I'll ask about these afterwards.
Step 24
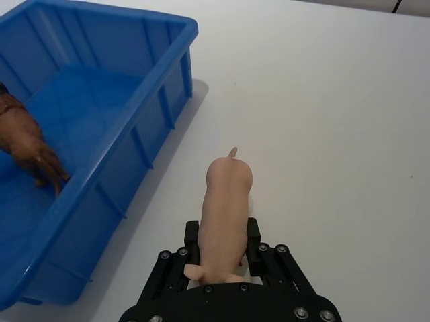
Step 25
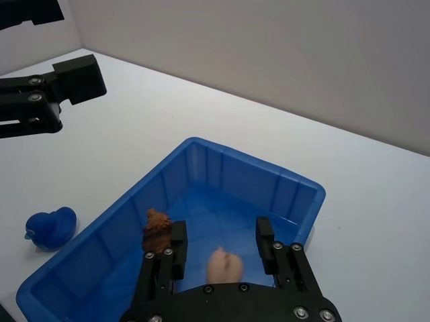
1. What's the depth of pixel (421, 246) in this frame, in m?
0.308 meters
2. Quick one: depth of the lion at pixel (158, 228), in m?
0.246 meters
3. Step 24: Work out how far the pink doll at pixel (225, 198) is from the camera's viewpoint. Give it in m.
0.158 meters
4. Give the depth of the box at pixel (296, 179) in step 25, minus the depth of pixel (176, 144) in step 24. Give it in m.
0.044 meters
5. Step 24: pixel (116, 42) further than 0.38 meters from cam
Nope
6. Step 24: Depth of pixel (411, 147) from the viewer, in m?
0.237 meters
